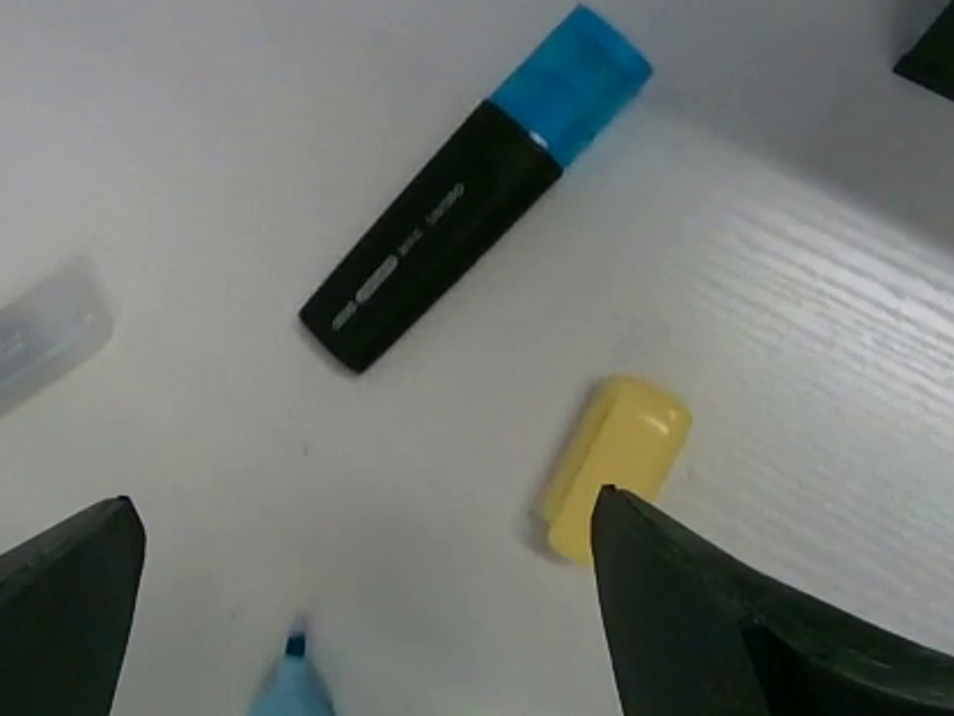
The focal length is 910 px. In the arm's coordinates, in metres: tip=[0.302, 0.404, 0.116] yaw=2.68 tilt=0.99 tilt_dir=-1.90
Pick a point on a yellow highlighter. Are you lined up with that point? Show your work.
Yellow highlighter: pixel (634, 427)
Where the gripper would land if lowered vertically: (447, 507)
Gap right in the image ≈ 0.047 m
Gap up in the image ≈ 0.018 m
Image right, in the arm's axes = (cos(yaw), sin(yaw)) = (cos(2.68), sin(2.68)) = (-0.895, 0.445)
Image up, in the arm's axes = (-sin(yaw), cos(yaw)) = (-0.445, -0.895)
Move = gap right · image right + gap up · image up = 0.047 · (-0.895, 0.445) + 0.018 · (-0.445, -0.895) = (-0.050, 0.005) m
Target = tip + move = (0.302, 0.404) + (-0.050, 0.005) = (0.252, 0.409) m
Length of the move = √((-0.050)² + 0.005²) = 0.050 m
Lined up (within 0.02 m)? 0.050 ≥ 0.02, so no
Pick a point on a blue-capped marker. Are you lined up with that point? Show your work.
Blue-capped marker: pixel (572, 83)
Where the gripper would land if lowered vertically: (447, 507)
Gap right in the image ≈ 0.035 m
Gap up in the image ≈ 0.100 m
Image right, in the arm's axes = (cos(yaw), sin(yaw)) = (cos(2.68), sin(2.68)) = (-0.895, 0.445)
Image up, in the arm's axes = (-sin(yaw), cos(yaw)) = (-0.445, -0.895)
Move = gap right · image right + gap up · image up = 0.035 · (-0.895, 0.445) + 0.100 · (-0.445, -0.895) = (-0.076, -0.074) m
Target = tip + move = (0.302, 0.404) + (-0.076, -0.074) = (0.226, 0.330) m
Length of the move = √((-0.076)² + (-0.074)²) = 0.106 m
Lined up (within 0.02 m)? 0.106 ≥ 0.02, so no
